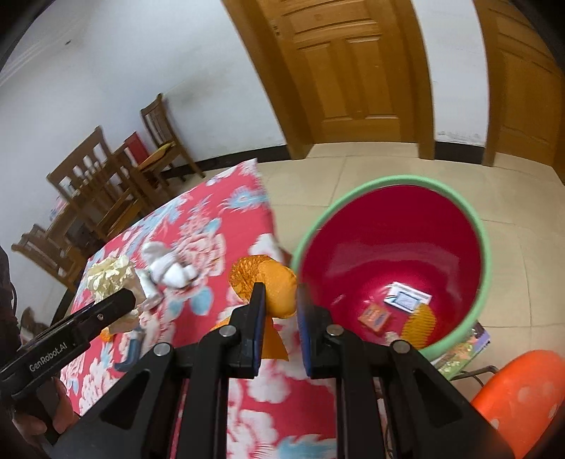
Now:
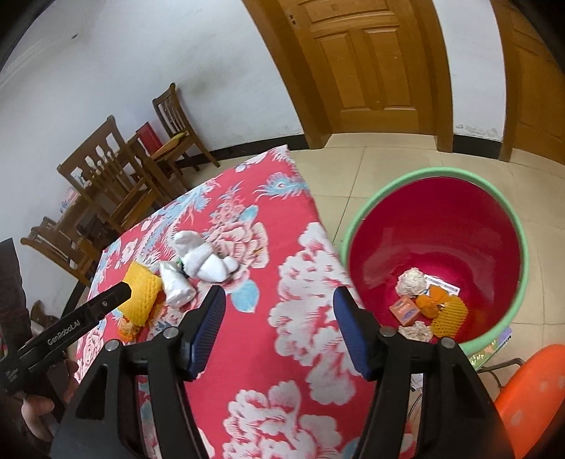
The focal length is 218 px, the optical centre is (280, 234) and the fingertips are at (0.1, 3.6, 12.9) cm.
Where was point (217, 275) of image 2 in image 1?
[178, 282]
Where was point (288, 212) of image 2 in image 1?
[245, 224]
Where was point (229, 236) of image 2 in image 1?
[193, 247]
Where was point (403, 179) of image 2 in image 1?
[361, 188]
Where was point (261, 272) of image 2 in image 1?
[216, 279]
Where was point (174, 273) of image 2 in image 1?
[145, 279]
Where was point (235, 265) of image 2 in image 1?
[194, 273]
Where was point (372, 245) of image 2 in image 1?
[334, 254]
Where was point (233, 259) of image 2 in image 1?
[194, 268]
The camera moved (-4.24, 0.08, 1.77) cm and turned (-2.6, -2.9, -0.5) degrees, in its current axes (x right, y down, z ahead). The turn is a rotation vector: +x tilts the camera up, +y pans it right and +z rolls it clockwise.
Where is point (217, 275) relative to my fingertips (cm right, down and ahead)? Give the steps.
Same point in image 1: (178, 282)
Lens distortion: too large to triangulate
Estimated depth ≈ 23.0 cm
Right of the camera ≈ -7.0 cm
Down from the camera ≈ 4.6 cm
From the fingertips = (right, down, depth) - fingertips = (-7.0, 4.6, 23.0) - (0.1, 3.6, 12.9) = (-7.1, 1.0, 10.1) cm
Is that point where the fingertips would close? no
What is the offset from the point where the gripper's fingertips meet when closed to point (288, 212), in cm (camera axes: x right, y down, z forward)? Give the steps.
Same point in image 1: (245, 224)
Lens distortion: small
With the camera's turn undone = (245, 224) rotated by (2.6, 2.9, 0.5) degrees = (256, 214)
Shift in x = 256 - 288 = -32 px
Pixels from centre = 256 - 280 = -24 px
Depth = (focal length * move right - pixels from centre * move ahead) / shift = (218 * (-4.24) - (-24) * 1.77) / (-32) = (-924.32 - (-42.48)) / (-32) = -881.84 / (-32) = 27.6 cm
Right of the camera = (x - centre x) * depth / focal length = (288 - 280) * 27.6 / 218 = 1.0 cm
Down from the camera = (y - centre y) * depth / focal length = (212 - 234) * 27.6 / 218 = -2.8 cm
From the fingertips = (right, down, depth) - fingertips = (1.0, -2.8, 27.6) - (0.1, 3.6, 12.9) = (0.9, -6.4, 14.7) cm
Is that point where the fingertips would close? no
